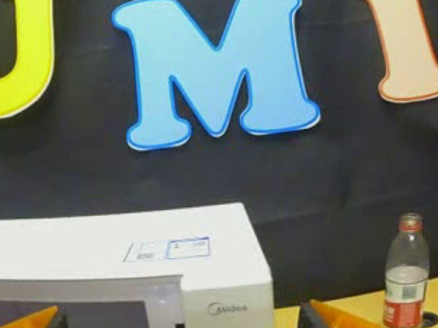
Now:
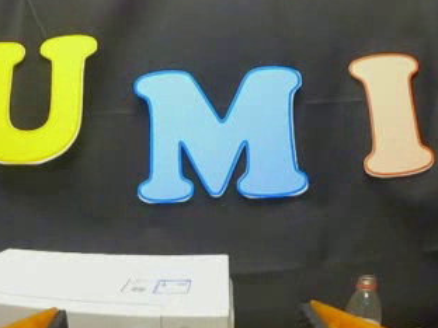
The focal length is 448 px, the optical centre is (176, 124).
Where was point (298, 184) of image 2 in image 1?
[308, 115]
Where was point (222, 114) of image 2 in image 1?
[215, 41]
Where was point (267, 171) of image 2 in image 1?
[272, 103]
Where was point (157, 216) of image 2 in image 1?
[152, 165]
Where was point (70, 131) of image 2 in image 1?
[42, 75]
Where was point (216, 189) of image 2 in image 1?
[217, 128]
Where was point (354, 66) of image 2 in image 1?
out of view
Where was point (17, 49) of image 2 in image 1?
out of view
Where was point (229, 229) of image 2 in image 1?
[236, 172]
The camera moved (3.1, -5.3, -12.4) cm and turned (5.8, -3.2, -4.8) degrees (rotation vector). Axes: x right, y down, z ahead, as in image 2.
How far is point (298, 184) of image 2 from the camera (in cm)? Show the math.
Match in image 1: (308, 115)
Lens distortion: too large to triangulate
Estimated depth ≈ 88.1 cm
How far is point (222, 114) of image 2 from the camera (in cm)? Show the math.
Match in image 1: (215, 41)
Lens distortion: too large to triangulate
Estimated depth ≈ 91.9 cm
